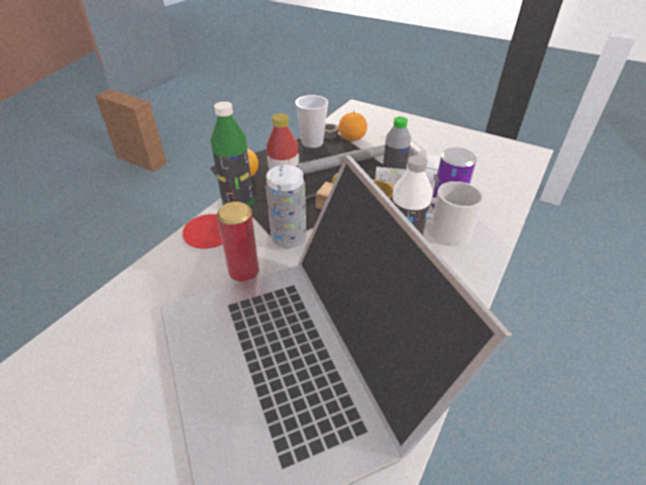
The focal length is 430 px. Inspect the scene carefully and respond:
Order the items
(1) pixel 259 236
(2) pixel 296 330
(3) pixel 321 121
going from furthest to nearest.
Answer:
(3) pixel 321 121
(1) pixel 259 236
(2) pixel 296 330

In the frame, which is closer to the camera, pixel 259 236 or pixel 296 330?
pixel 296 330

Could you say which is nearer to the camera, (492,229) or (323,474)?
(323,474)

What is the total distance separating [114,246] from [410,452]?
198.7 cm

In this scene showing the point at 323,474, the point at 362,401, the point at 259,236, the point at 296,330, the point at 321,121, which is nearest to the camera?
the point at 323,474

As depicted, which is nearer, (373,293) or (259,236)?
(373,293)

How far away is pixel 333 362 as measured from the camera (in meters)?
0.60

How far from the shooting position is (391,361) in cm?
52.7

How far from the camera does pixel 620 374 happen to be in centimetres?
160.6

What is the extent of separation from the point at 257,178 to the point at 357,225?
0.42 m

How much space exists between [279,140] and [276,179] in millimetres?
123

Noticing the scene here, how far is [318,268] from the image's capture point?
0.68m

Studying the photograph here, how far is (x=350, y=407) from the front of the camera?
549 mm

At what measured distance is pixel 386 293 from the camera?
21.34 inches

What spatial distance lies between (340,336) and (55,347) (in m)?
0.42

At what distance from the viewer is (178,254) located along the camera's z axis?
77.7 cm

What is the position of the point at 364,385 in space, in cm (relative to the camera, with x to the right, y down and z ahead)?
(5.5, 18.9, 56.8)

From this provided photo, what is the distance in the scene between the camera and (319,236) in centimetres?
68.5

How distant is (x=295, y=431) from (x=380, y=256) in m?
0.24

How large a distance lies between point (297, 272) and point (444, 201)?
0.28 metres

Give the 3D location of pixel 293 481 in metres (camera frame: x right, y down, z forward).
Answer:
(-0.034, 0.269, 0.484)

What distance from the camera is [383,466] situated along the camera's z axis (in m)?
0.50

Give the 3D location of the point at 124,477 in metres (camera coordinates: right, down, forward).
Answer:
(-0.230, 0.272, 0.497)
